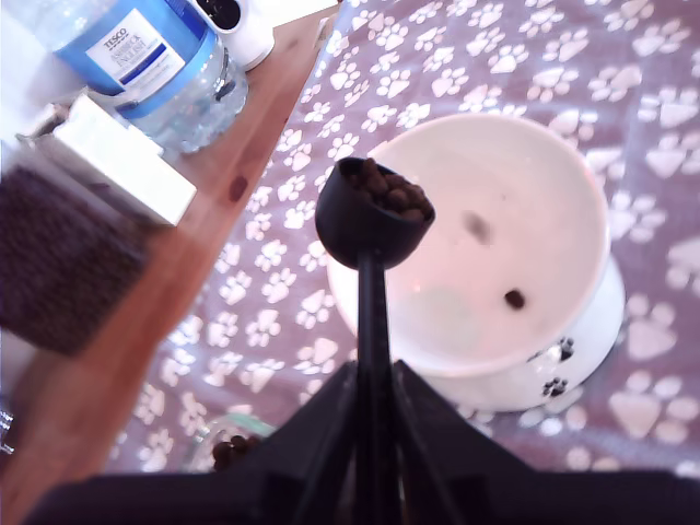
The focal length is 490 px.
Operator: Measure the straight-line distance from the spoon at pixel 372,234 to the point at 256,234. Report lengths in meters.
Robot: 0.288 meters
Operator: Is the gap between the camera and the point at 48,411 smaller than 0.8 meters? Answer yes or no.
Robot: yes
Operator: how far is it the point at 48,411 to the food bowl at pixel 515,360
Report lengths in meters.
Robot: 0.482 meters
